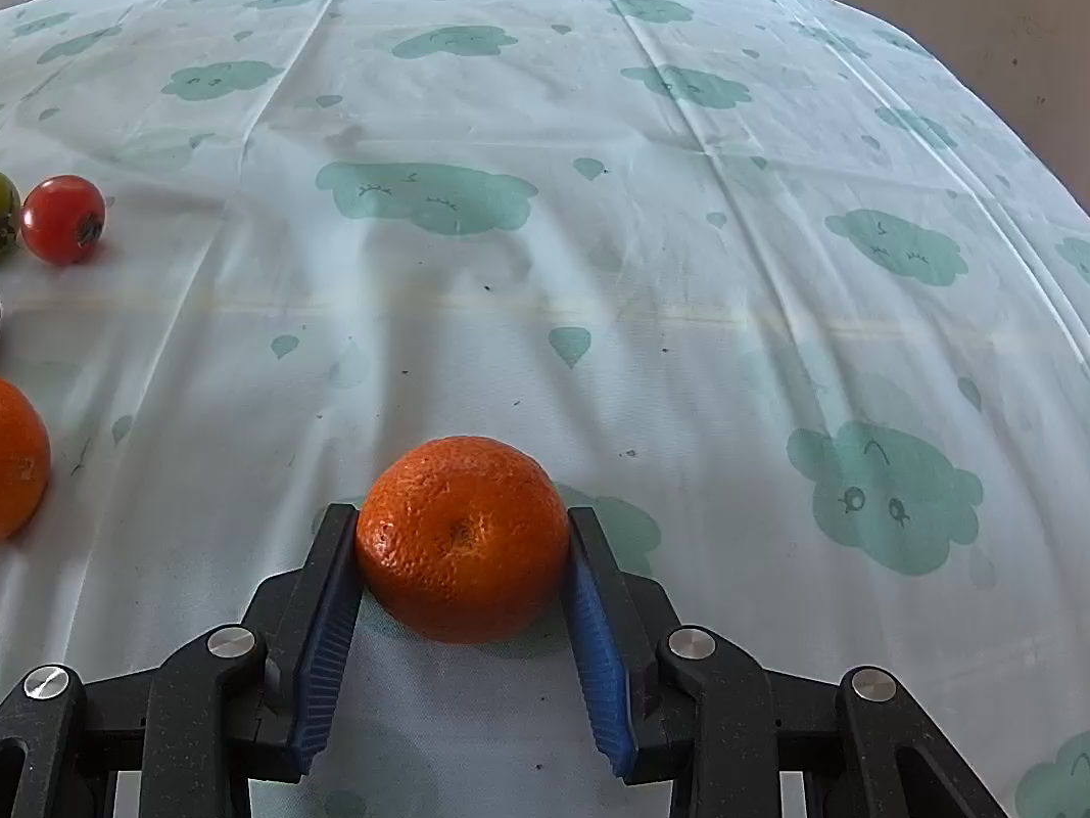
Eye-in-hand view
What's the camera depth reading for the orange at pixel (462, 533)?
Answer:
around 10 cm
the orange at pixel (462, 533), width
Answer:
around 4 cm
